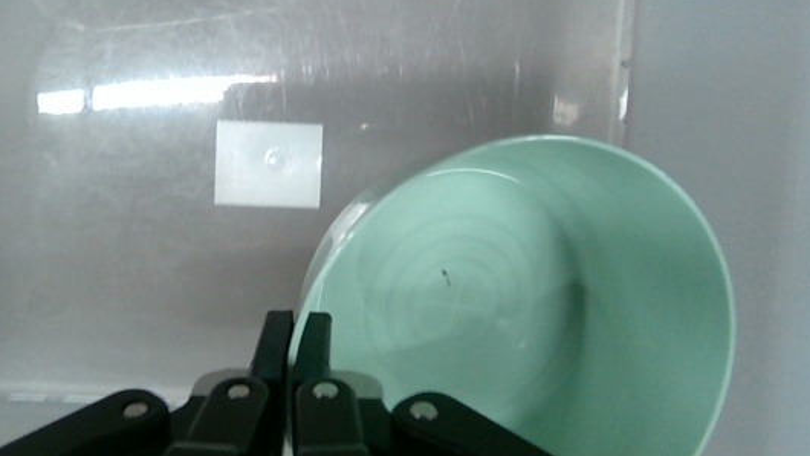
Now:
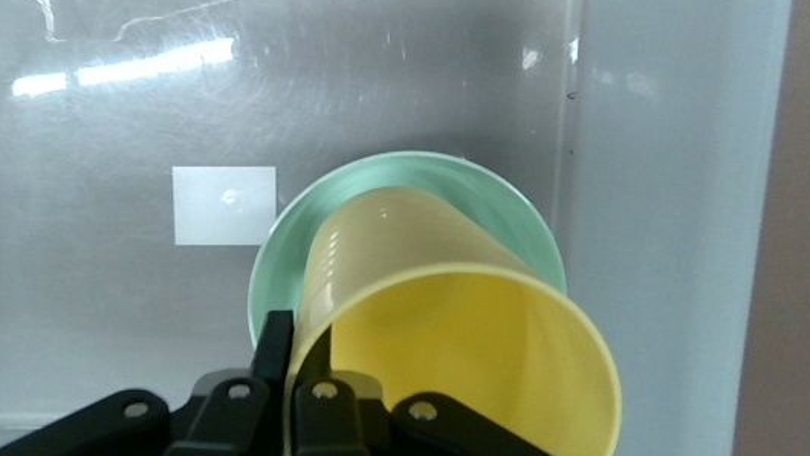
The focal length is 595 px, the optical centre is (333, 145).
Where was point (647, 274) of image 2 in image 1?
[718, 227]
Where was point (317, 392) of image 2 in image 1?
on the gripper
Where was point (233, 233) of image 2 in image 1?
[275, 193]
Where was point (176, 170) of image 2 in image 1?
[220, 125]
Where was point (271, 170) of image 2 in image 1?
[318, 129]
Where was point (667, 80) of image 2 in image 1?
[739, 24]
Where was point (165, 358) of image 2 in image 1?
[195, 327]
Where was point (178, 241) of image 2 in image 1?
[217, 199]
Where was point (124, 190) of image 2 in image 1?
[165, 144]
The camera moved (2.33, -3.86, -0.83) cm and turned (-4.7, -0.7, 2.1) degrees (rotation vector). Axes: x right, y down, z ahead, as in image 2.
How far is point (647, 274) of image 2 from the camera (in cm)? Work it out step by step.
Same point in image 1: (718, 227)
Lens distortion: small
With the camera's turn undone = (718, 227) rotated by (4.7, 0.7, -2.1) degrees = (728, 164)
Parallax in y = 164 − 274 = -110 px
Pixels from centre = 164 − 145 = 19 px
Depth = (focal length × move down − pixels from centre × move ahead) ÷ parallax = (595 × (-3.86) − 19 × (-0.83)) ÷ (-110) = (-2296.7 − (-15.77)) ÷ (-110) = -2280.93 ÷ (-110) = 20.7 cm
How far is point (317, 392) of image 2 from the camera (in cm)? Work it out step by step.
Same point in image 1: it moves with the camera, so can't triangulate
Depth by eye ≈ 11.7 cm
